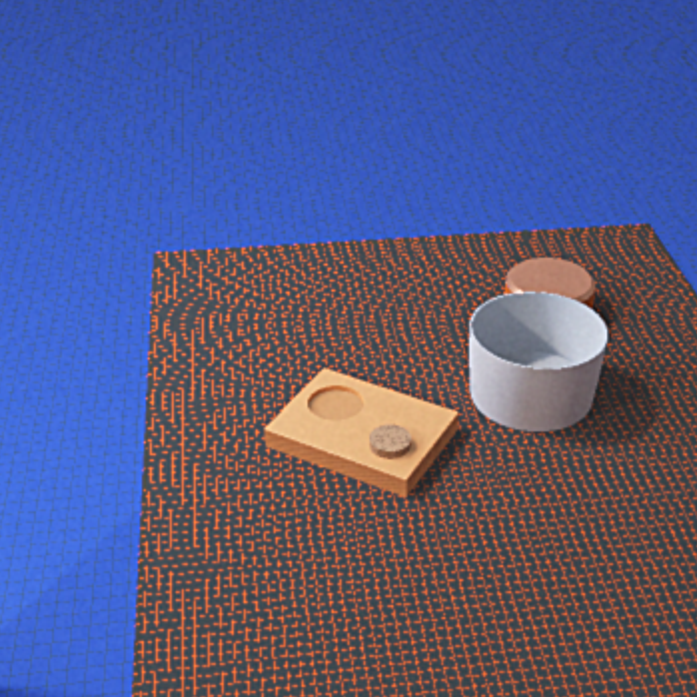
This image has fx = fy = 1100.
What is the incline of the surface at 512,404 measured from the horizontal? 86°
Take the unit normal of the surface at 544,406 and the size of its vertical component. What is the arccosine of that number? 86°
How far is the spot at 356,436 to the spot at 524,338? 20.0 centimetres
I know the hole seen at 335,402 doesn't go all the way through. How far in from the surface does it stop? 0.5 centimetres
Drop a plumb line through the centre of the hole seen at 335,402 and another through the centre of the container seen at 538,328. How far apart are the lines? 17.2 centimetres
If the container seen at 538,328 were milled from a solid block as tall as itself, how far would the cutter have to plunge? 6.0 centimetres
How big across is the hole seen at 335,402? 4.7 centimetres
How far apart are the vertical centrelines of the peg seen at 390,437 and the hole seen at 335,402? 7.0 centimetres
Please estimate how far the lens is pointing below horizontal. 35°
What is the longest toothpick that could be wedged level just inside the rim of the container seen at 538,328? 11.2 centimetres
